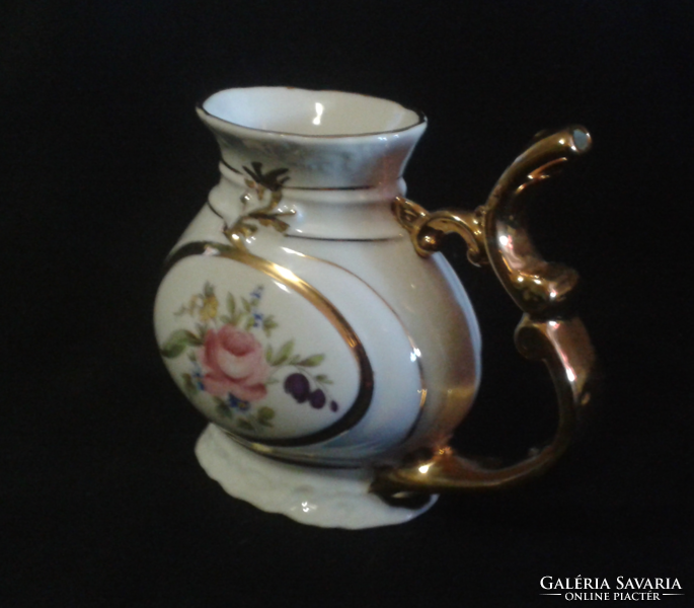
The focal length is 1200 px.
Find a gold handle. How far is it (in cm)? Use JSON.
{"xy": [535, 324], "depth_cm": 30.9}
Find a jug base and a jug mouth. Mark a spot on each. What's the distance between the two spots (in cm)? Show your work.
Jug base: pixel (297, 486), depth ≈ 35.0 cm
Jug mouth: pixel (309, 112), depth ≈ 35.8 cm
Gap in the image plane ≈ 11.1 cm
Depth gap = 35.8 − 35.0 = 0.8 cm
Straight-line distance = √(gap in the image plane² + depth gap²) = √(11.1² + 0.8²) = 11.1 cm
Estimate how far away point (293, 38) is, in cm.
44.0
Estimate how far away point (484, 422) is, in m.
0.41
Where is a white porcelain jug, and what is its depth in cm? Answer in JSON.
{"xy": [350, 309], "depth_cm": 31.2}
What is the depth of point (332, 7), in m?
0.44
